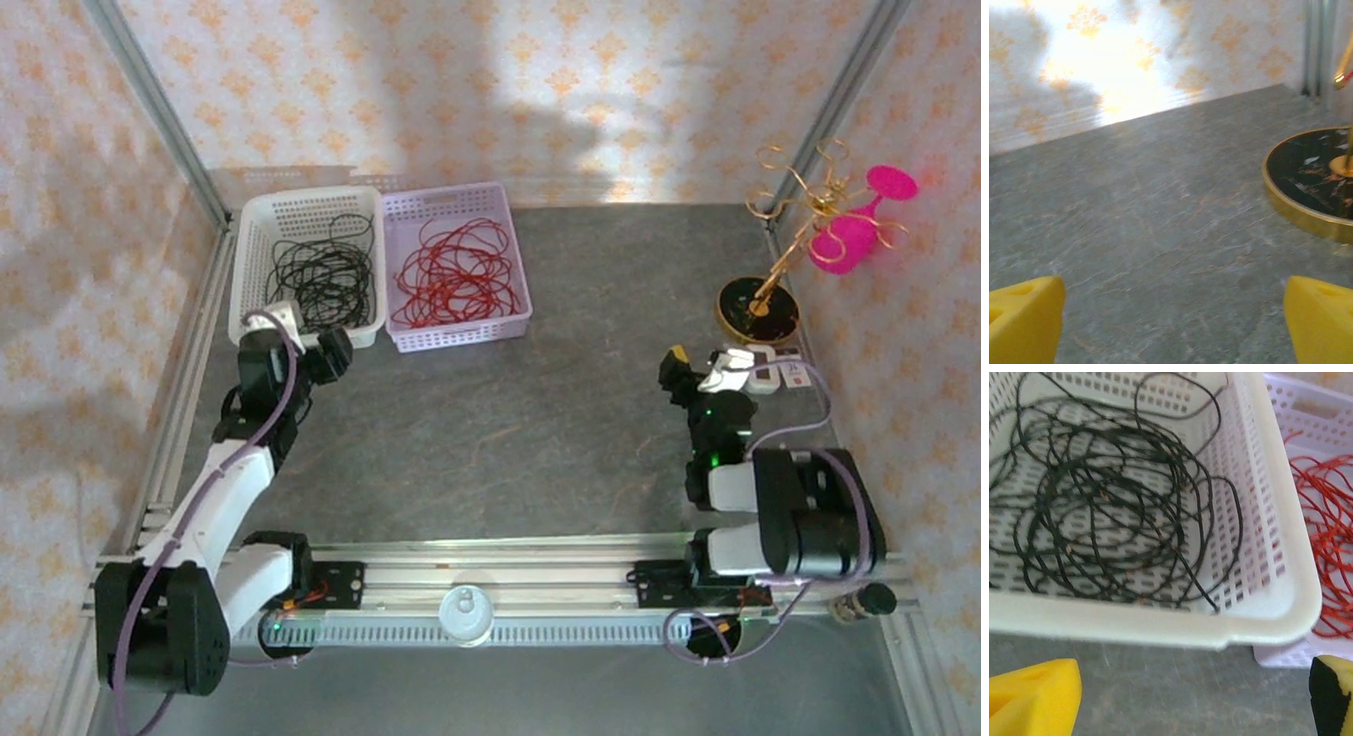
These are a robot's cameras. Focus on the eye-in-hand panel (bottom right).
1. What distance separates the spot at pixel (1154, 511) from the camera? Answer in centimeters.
31.4 cm, roughly.
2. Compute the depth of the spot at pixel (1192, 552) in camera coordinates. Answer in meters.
Roughly 0.297 m from the viewpoint.
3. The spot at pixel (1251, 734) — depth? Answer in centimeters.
23.7 cm or so.
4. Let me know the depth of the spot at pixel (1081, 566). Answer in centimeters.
I'd estimate 25.1 cm.
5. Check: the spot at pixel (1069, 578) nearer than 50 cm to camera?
yes
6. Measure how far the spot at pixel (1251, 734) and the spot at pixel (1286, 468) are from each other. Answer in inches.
That's roughly 7.7 in.
